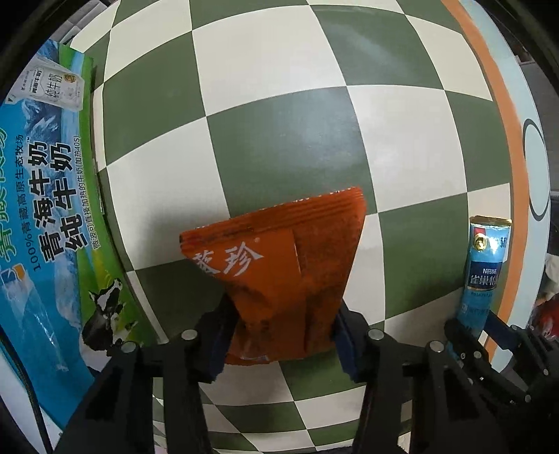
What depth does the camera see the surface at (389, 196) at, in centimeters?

Approx. 11.0 centimeters.

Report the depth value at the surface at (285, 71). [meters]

Approx. 0.094 meters.

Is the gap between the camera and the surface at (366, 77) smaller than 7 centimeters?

No.

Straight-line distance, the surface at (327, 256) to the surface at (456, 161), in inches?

Approx. 4.8 inches.

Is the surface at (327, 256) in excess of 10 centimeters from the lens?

No.

